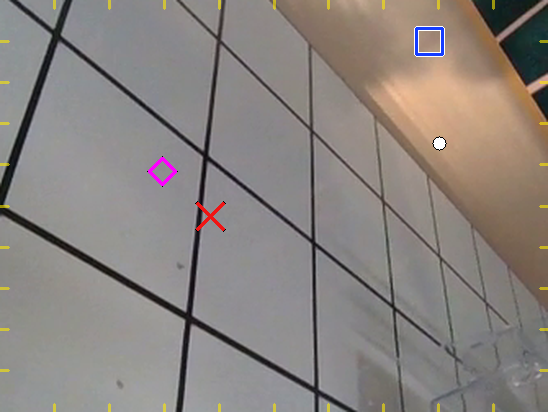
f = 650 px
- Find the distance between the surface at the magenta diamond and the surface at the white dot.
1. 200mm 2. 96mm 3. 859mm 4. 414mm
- 4
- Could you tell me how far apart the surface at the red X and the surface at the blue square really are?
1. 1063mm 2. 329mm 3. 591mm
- 2
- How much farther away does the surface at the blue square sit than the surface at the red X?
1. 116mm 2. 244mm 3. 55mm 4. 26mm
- 2
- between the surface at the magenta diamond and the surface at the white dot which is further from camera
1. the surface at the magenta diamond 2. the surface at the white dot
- 2
